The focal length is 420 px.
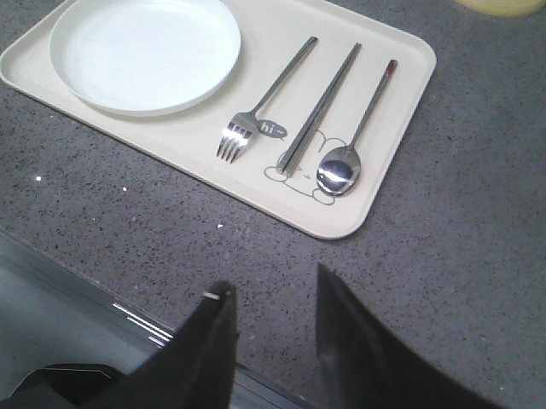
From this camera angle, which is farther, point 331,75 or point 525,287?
point 331,75

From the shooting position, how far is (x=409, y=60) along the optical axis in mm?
452

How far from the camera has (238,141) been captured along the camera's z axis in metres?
0.379

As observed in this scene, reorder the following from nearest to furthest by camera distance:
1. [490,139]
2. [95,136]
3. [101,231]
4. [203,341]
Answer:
[203,341], [101,231], [95,136], [490,139]

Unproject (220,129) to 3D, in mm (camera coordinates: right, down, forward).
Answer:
(-46, -61, 391)

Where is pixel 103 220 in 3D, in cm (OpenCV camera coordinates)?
(-13.5, 2.1, 34.2)

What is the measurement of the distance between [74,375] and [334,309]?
1.024 m

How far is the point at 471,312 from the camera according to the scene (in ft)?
1.068

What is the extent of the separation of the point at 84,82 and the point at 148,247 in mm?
182

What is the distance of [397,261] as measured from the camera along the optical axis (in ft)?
1.119

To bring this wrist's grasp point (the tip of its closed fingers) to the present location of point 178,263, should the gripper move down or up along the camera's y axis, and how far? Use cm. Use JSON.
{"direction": "down", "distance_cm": 2.2}

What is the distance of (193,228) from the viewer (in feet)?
1.126

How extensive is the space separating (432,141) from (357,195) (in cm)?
10.1

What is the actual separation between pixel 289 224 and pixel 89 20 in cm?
30.4

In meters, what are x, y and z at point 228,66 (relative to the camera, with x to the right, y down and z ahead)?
(-0.042, -0.128, 0.420)

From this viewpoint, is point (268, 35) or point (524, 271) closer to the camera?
point (524, 271)

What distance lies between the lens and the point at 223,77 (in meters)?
0.405

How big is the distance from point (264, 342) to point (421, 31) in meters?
0.385

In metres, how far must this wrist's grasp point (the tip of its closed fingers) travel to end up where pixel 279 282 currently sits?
0.213

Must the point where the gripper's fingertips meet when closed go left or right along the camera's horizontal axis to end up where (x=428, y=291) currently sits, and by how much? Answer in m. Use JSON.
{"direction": "right", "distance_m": 0.121}

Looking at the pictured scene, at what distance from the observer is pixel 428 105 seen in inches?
16.77

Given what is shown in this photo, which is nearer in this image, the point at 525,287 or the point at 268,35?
the point at 525,287

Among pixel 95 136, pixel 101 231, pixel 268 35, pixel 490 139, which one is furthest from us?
pixel 268 35

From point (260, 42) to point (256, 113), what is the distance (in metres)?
0.096

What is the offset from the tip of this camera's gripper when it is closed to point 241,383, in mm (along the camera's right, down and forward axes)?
(-23, 102, 182)

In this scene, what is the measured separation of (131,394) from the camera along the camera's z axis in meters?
0.065

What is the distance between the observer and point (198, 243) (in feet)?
1.107
